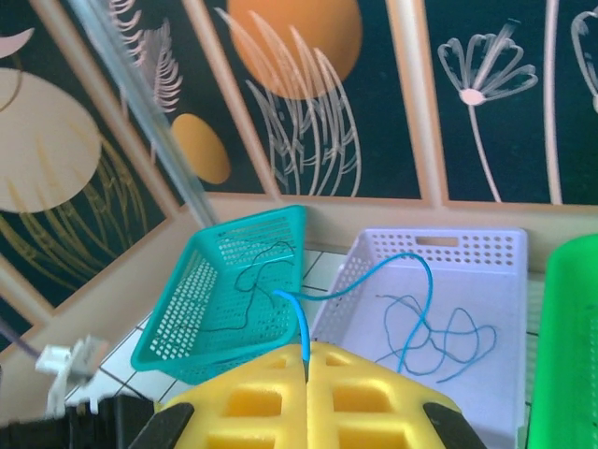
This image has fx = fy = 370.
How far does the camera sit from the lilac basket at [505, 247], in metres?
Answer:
0.549 metres
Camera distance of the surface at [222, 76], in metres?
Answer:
0.675 metres
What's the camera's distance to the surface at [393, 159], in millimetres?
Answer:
596 millimetres
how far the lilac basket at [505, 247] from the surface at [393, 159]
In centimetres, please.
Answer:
21.4 centimetres
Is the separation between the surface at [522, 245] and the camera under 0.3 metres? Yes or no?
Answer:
no
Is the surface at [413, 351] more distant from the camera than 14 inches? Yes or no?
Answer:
yes
